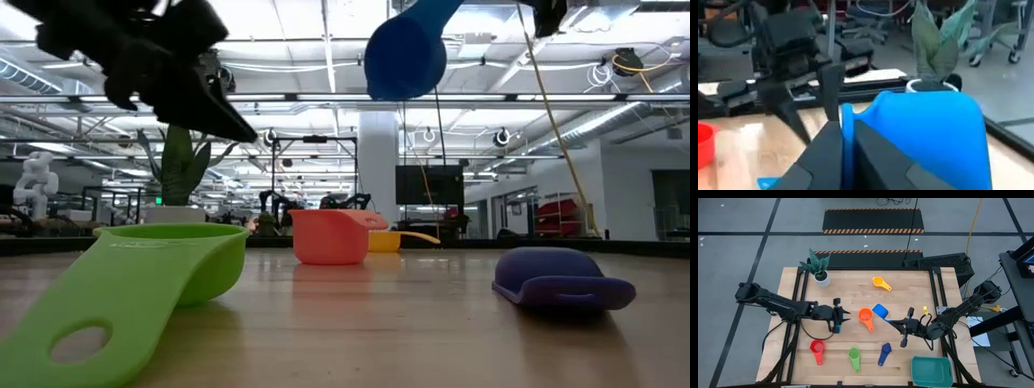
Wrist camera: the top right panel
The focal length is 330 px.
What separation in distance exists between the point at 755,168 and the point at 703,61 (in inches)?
116.34

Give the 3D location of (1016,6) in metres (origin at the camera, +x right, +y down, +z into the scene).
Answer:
(1.539, -0.933, 3.739)

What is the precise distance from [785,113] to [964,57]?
376.6cm

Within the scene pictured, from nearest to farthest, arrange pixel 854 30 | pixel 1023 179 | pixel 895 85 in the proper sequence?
pixel 1023 179
pixel 895 85
pixel 854 30

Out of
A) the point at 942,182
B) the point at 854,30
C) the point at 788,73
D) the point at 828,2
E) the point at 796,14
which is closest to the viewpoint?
the point at 942,182

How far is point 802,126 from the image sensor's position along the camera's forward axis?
345mm

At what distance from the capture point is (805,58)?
0.365 m

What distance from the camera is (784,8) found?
1.223 feet

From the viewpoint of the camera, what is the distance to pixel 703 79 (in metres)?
2.646

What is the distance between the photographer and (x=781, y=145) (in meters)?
0.545

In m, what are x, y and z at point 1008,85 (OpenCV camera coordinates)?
(1.244, -0.091, 3.216)

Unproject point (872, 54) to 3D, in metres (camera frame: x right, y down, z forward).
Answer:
(0.006, -0.047, 0.396)

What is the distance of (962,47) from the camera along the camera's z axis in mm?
622

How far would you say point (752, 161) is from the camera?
49.4cm

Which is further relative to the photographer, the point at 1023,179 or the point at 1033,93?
the point at 1033,93

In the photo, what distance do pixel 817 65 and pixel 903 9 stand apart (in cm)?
359.0

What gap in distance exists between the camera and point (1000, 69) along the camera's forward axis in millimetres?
3630

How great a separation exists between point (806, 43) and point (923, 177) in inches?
11.74

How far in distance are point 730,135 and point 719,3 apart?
293.7 cm

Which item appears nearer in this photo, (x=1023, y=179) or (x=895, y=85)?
(x=1023, y=179)

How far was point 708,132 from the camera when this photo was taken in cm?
48.5

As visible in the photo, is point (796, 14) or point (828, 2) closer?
point (796, 14)

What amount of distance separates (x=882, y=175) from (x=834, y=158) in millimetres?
13
